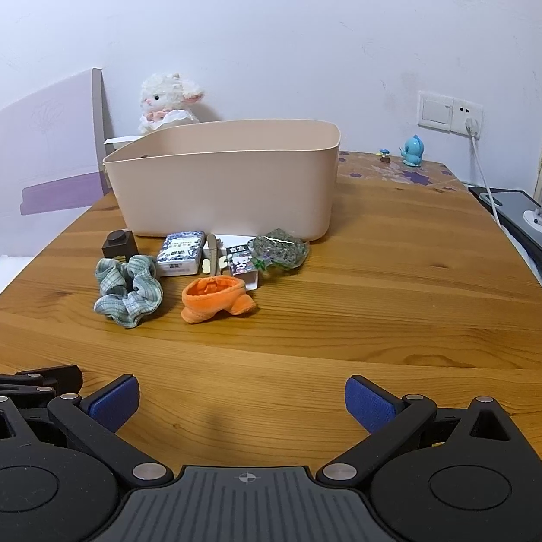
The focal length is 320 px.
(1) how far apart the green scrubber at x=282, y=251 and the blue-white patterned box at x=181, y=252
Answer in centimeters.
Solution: Straight line: 10.9 cm.
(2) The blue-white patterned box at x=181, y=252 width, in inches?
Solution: 2.1 in wide.
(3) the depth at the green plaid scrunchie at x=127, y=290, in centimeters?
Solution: It's roughly 31.3 cm from the lens.
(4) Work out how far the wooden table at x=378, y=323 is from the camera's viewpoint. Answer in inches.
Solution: Looks like 10.8 in.
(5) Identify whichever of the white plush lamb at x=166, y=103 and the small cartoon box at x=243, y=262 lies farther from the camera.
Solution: Looks like the white plush lamb.
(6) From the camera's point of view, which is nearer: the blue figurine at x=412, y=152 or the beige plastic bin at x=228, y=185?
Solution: The beige plastic bin is nearer.
